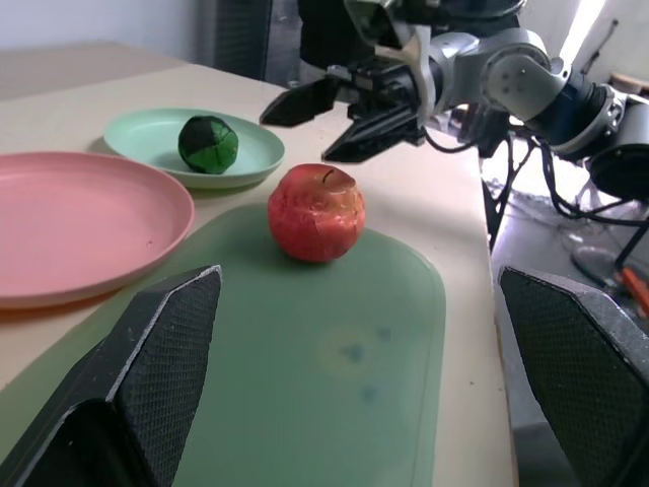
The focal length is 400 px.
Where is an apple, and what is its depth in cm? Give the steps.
Pixel: (315, 212)
Endpoints: (316, 163), (316, 262)
Size in pixels = 262 - 163 = 99 px
Real size ~ 7.5 cm
Depth = focal length * real size / size in pixels = 400 * 7.5 / 99 = 30.3 cm
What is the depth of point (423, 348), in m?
0.268
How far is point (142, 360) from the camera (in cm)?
6.2
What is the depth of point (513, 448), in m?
0.220
